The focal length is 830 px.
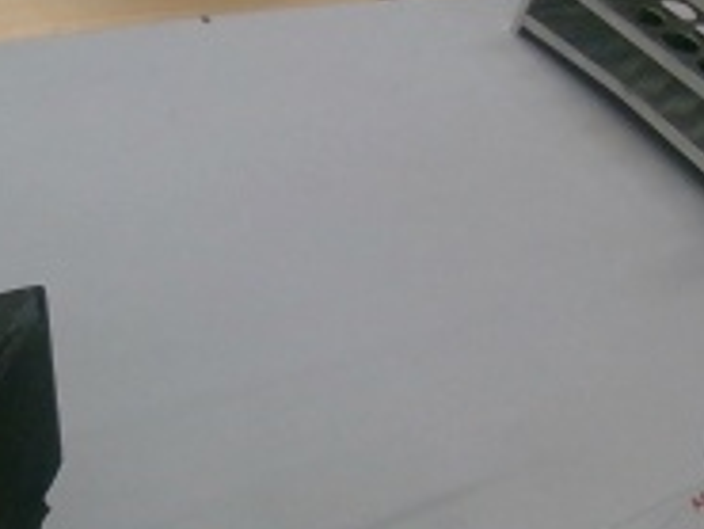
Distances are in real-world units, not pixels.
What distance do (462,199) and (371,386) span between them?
113 millimetres

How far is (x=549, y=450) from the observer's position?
26.9 cm

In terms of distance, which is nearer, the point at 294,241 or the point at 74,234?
the point at 74,234

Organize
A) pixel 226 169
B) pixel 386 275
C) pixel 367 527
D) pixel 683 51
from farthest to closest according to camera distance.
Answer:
pixel 683 51, pixel 226 169, pixel 386 275, pixel 367 527

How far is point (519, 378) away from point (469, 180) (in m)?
0.11

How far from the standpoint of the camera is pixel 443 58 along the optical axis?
434 millimetres

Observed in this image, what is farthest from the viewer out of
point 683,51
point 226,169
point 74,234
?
point 683,51

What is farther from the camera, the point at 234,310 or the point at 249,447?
the point at 234,310

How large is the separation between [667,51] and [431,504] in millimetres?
257

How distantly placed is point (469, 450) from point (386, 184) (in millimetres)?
129

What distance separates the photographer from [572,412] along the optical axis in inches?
11.13

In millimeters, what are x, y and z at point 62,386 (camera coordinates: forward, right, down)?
(244, -88, 37)

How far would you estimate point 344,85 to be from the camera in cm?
39.5

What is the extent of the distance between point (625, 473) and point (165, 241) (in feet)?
0.58

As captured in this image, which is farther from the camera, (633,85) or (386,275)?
(633,85)

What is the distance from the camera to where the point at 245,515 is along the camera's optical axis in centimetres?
22.8

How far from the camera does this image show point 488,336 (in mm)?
300

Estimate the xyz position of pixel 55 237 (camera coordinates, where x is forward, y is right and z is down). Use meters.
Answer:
(0.286, -0.105, -0.009)

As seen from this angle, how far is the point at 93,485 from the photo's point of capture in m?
0.22

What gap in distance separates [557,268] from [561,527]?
117 mm

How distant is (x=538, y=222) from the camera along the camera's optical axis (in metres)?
0.35

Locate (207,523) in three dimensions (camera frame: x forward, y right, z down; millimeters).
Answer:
(223, -40, 72)

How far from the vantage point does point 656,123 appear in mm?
406
